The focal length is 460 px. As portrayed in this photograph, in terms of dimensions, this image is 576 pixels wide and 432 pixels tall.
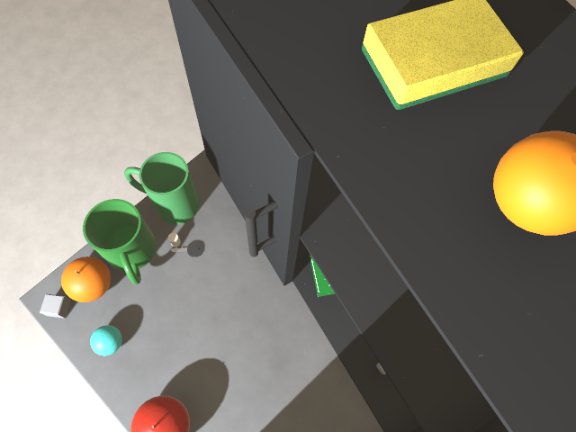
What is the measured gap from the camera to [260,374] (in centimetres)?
63.5

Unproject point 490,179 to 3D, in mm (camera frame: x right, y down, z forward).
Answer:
(149, -27, 342)

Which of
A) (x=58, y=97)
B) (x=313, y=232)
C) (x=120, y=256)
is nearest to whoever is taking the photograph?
(x=313, y=232)

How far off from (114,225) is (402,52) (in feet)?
1.65

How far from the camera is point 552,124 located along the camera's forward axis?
363 mm

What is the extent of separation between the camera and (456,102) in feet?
1.21

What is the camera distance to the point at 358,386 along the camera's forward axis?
62.8 centimetres

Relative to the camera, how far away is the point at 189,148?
170.4 cm

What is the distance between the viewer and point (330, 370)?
64.0 cm

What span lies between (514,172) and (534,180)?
1.4cm

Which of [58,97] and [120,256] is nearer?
[120,256]

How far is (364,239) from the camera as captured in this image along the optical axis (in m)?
0.52

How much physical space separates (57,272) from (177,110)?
1192 millimetres

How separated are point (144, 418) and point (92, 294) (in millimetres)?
181

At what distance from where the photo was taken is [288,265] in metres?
0.59

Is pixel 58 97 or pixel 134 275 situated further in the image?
pixel 58 97

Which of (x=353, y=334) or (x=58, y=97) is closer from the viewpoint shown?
(x=353, y=334)

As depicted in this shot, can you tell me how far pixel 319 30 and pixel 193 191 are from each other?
35.4 centimetres

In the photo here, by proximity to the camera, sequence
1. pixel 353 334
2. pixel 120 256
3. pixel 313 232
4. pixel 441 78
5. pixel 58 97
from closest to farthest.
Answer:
pixel 441 78
pixel 313 232
pixel 120 256
pixel 353 334
pixel 58 97

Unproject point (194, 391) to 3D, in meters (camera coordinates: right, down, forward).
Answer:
(-0.125, 0.236, 0.623)

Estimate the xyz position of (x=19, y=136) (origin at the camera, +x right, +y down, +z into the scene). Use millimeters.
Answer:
(-981, -291, 1697)

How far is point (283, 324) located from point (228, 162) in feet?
0.79

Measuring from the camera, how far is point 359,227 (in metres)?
0.52
